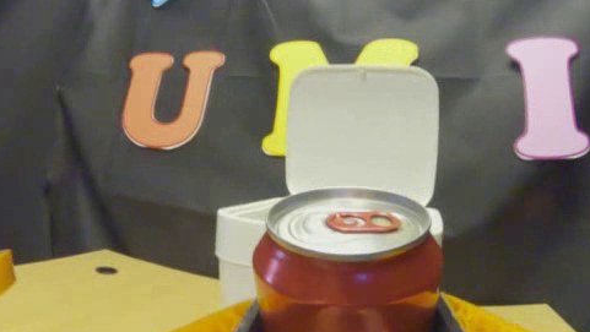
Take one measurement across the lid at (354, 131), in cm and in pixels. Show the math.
True size ≈ 19.3 cm
Edge pixels: (288, 128), (438, 137)
Size in pixels = √((438 − 288)² + (137 − 128)²) = 150 px
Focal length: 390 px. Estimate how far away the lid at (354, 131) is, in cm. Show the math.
Distance = focal length × true size / size in pixels = 390 × 19.3 / 150 = 50.2 cm
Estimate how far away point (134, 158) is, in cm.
93.1
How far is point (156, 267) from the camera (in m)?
0.861
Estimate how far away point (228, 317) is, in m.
0.114
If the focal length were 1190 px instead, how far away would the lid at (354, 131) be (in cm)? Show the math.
Distance = focal length × true size / size in pixels = 1190 × 19.3 / 150 = 153.1 cm
